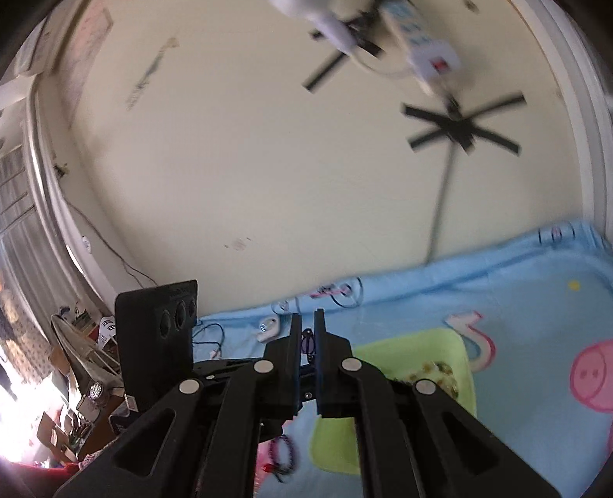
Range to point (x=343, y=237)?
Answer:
Estimated at 0.440 m.
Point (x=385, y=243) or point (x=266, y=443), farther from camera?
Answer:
Probably point (x=385, y=243).
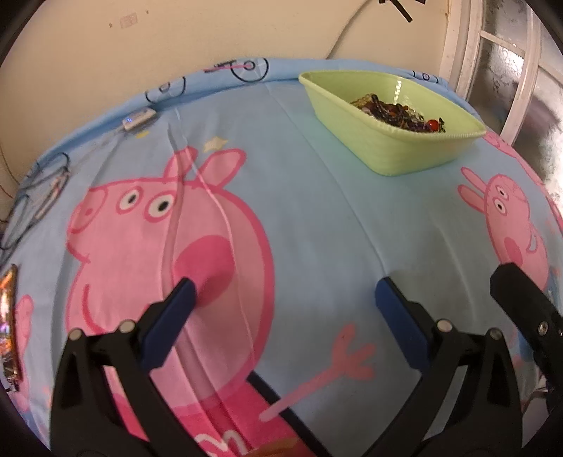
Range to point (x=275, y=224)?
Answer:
Estimated at 0.142 m.
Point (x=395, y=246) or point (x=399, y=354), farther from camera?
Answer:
Probably point (x=395, y=246).
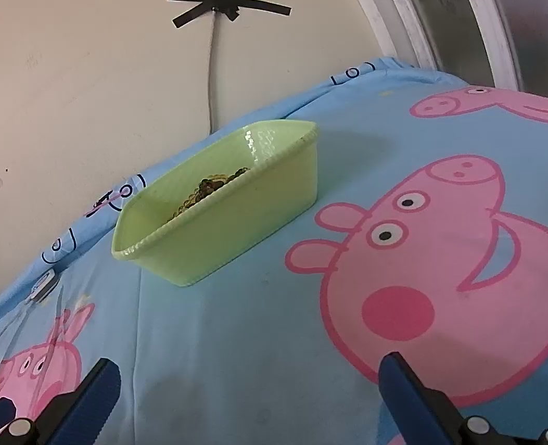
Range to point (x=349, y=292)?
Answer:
Estimated at 0.159 m.
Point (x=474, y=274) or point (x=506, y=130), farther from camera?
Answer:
Probably point (x=506, y=130).
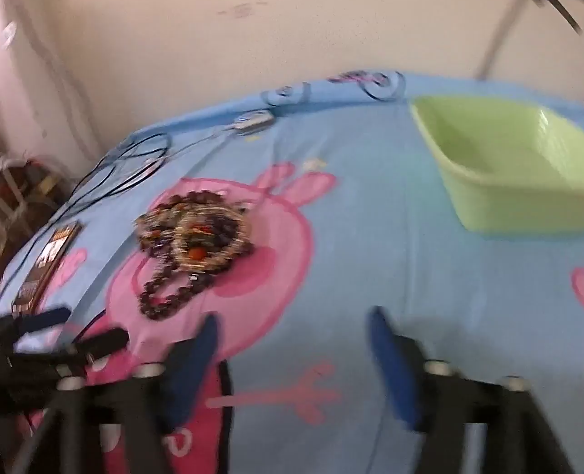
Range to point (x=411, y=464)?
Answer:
Estimated at 0.075 m.
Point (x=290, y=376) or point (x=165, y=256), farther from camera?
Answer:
Probably point (x=165, y=256).
